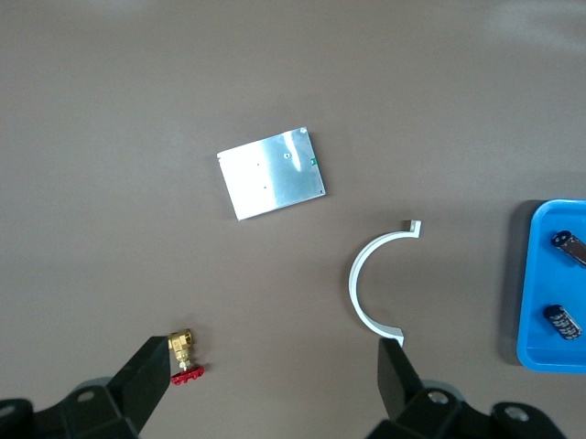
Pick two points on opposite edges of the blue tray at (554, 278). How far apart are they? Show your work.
Actual size ≈ 26.1 cm
Edges: (551, 200), (551, 371)
Size in pixels = 371 - 200 = 171 px
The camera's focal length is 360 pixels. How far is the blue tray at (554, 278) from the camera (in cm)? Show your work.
Distance from the camera = focal length * actual size / size in pixels = 360 * 26.1 / 171 = 54.9 cm
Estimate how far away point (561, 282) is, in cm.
55.0
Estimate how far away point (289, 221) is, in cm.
54.1
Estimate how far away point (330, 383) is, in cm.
56.8
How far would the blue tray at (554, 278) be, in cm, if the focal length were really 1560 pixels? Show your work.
Distance from the camera = focal length * actual size / size in pixels = 1560 * 26.1 / 171 = 238.1 cm
